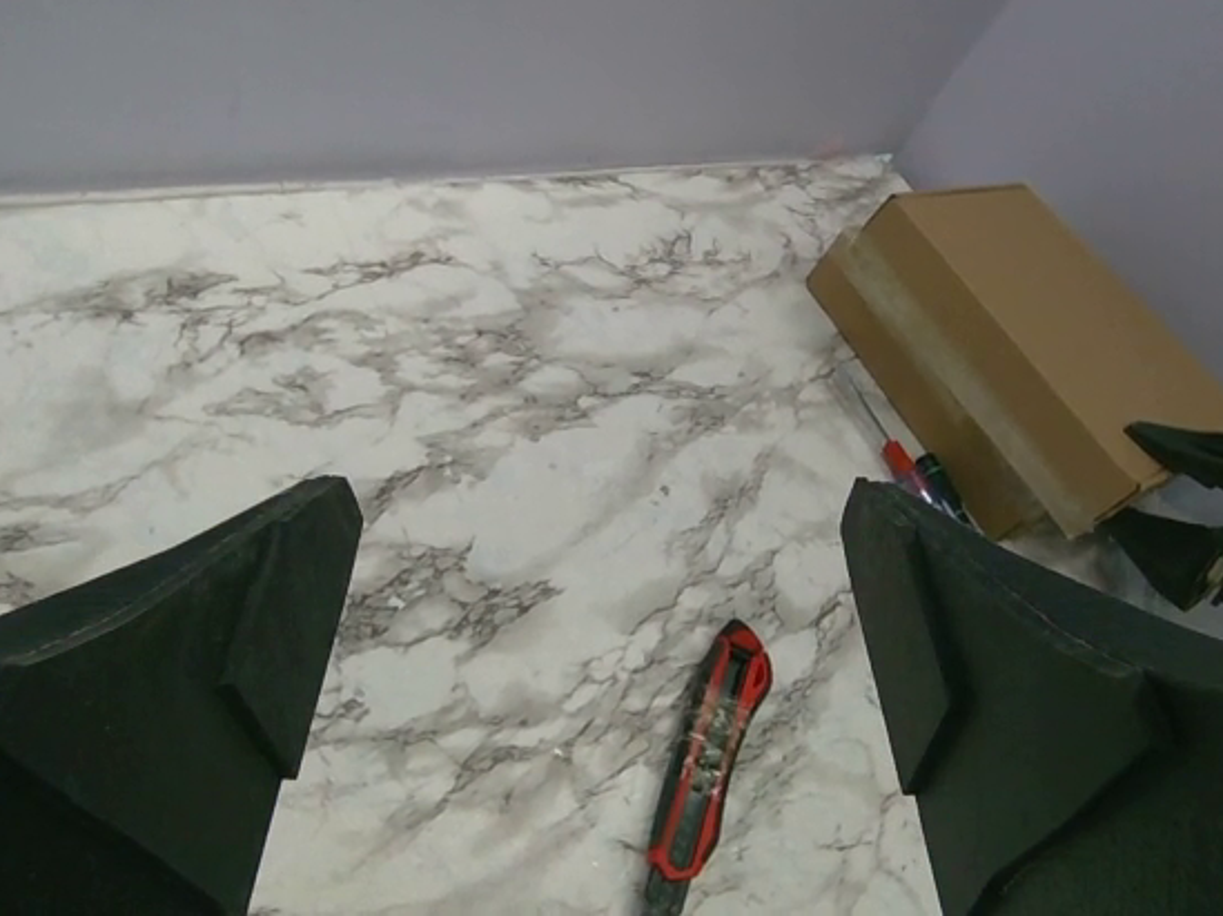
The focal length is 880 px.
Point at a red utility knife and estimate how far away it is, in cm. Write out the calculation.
Location: (731, 680)
Edges: (671, 760), (730, 780)
Size in the image = √((730 − 671)² + (780 − 760)²) = 62 px
Actual size ≈ 3.2 cm
Distance = focal length × actual size / size in the image = 880 × 3.2 / 62 = 45.4 cm
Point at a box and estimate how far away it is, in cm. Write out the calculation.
Location: (1014, 353)
Edges: (912, 192), (1133, 496)
Size in the image = √((1133 − 912)² + (496 − 192)²) = 376 px
Actual size ≈ 26.2 cm
Distance = focal length × actual size / size in the image = 880 × 26.2 / 376 = 61.3 cm
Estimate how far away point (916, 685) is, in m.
0.120
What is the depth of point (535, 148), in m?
0.695
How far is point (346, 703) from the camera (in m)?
0.418
